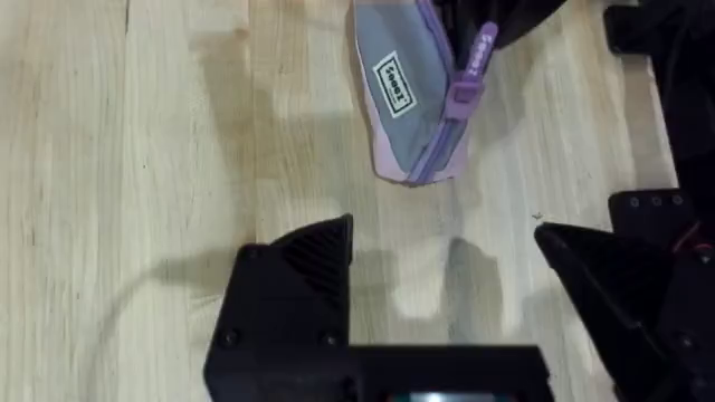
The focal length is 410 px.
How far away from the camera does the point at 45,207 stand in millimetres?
281

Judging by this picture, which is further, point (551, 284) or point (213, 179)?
point (551, 284)

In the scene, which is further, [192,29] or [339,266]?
[192,29]

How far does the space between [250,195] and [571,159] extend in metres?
0.266

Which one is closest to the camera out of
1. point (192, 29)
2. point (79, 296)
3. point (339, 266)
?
point (339, 266)

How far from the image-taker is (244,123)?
311 mm

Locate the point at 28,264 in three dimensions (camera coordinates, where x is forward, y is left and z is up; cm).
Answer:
(27.3, 21.8, -3.9)

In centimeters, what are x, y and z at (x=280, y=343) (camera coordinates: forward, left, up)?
(12.2, 2.2, -4.1)

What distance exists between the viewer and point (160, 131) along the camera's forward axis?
30.1 centimetres

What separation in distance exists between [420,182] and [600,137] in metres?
0.177

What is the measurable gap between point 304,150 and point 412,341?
0.538ft

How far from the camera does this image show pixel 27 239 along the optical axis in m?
0.275

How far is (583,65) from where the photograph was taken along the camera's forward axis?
14.34 inches

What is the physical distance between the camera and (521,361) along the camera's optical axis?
4.11 inches

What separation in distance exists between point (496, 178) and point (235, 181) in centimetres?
20.6

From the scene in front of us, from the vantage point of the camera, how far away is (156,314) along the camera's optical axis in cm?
27.7

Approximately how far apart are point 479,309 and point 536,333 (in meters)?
0.048

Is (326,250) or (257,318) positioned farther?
(326,250)

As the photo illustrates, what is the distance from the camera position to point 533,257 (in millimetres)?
323

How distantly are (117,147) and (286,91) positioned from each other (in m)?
0.130

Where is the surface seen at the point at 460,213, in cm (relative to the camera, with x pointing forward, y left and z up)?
(32.1, -8.4, -0.7)

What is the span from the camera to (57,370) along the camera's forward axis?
26.3 cm

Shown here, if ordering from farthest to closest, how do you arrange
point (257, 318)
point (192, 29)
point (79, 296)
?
1. point (192, 29)
2. point (79, 296)
3. point (257, 318)
